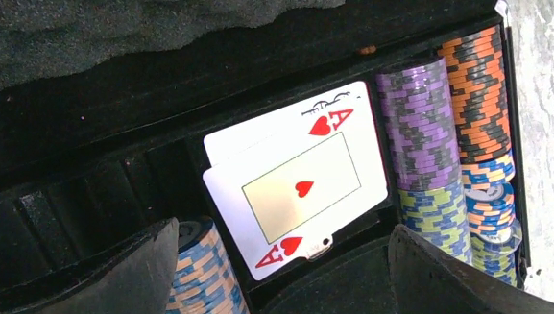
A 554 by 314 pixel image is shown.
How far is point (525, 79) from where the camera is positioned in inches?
12.08

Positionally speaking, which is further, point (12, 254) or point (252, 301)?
point (252, 301)

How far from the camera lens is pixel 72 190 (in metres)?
0.173

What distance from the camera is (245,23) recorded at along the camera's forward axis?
162 millimetres

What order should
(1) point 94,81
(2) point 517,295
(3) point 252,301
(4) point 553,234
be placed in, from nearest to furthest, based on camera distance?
(2) point 517,295
(1) point 94,81
(3) point 252,301
(4) point 553,234

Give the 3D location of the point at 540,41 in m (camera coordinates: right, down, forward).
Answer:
(0.200, -0.088, 0.308)

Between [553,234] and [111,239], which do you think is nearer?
[111,239]

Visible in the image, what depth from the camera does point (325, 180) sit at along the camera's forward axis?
0.694 ft

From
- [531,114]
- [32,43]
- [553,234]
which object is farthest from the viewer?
[553,234]

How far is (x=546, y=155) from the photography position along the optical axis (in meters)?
0.334

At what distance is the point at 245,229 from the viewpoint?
7.75 inches

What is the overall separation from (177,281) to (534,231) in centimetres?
31.7

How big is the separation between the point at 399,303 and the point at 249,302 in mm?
100

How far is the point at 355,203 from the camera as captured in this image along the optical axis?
0.728 ft

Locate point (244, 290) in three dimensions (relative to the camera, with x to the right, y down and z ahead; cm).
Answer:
(-1.6, 6.6, 20.3)

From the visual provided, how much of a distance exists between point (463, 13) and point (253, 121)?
127 millimetres

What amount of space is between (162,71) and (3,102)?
2.03 inches

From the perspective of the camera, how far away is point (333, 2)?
0.578ft

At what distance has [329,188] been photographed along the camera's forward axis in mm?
213

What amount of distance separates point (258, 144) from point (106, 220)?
2.87 inches

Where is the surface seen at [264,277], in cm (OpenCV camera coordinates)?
(-0.6, 6.5, 21.9)

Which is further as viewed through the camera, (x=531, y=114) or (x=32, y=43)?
(x=531, y=114)

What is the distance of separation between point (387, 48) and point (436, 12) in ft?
0.102
